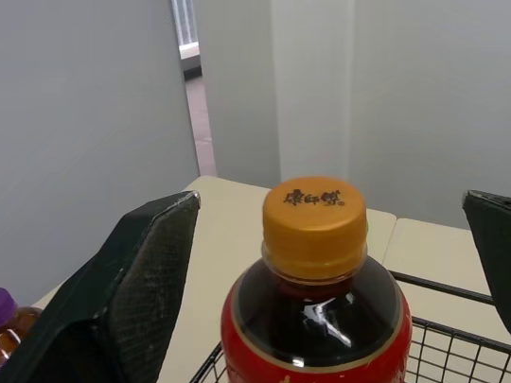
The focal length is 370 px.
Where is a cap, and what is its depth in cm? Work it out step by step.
Position in the image: (314, 214)
Edge pixels: (315, 176), (315, 284)
Span in the image = 284 - 176 = 108 px
Real span ≈ 2.6 cm
Depth = focal length * real span / span in the image = 370 * 2.6 / 108 = 8.9 cm
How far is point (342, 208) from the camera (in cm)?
8.3
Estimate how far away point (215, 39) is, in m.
0.766
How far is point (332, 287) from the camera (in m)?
0.092
